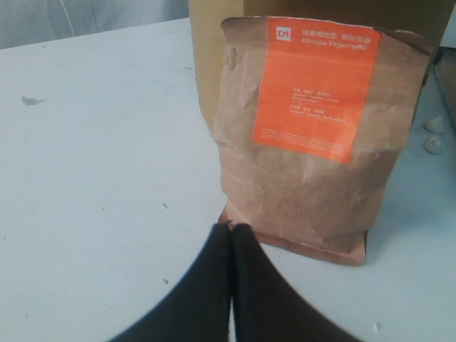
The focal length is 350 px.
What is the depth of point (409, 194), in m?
0.35
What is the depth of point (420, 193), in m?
0.35
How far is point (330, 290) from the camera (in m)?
0.27
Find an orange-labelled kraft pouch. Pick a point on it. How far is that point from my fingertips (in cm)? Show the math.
Where the fingertips would meet: at (231, 248), depth ≈ 12.0 cm
Orange-labelled kraft pouch: at (313, 135), depth ≈ 24.8 cm
Forward = object depth - fingertip depth = 24.8 - 12.0 = 12.8 cm
Right of the fingertips ≈ 6.0 cm
Down from the fingertips ≈ -4.6 cm
Total distance = √(forward² + right² + down²) = √(12.8² + 6.0² + (-4.6)²) = 14.9 cm
